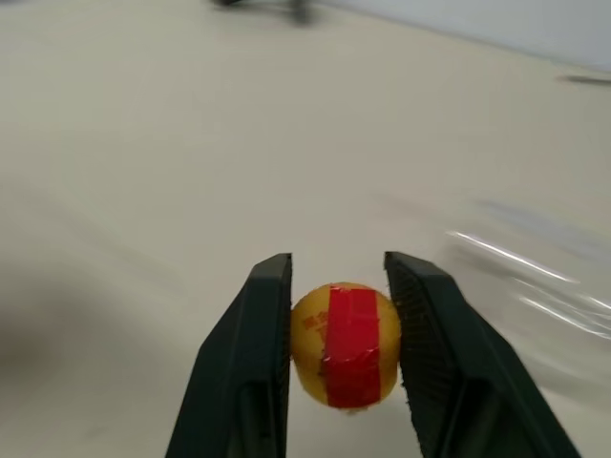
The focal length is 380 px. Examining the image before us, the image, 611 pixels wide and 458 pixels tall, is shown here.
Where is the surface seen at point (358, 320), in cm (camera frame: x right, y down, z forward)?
(1.2, 1.9, 7.8)

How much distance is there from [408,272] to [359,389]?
26mm

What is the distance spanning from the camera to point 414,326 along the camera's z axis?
0.244 feet

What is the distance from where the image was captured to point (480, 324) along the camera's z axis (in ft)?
0.215

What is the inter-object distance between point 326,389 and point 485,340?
32mm

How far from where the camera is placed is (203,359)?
63 mm

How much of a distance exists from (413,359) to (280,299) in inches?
1.16

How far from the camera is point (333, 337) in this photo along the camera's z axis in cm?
7.6

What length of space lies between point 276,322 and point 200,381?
15 mm

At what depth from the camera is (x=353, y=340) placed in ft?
0.248

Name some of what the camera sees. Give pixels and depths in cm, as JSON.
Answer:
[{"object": "yellow cap", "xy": [344, 344], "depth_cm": 7.5}]

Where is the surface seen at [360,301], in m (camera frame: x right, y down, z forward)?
(0.013, 0.016, 0.082)

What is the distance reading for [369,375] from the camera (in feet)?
0.244

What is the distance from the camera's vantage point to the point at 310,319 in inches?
3.16

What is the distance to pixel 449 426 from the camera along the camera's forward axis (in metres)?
0.063
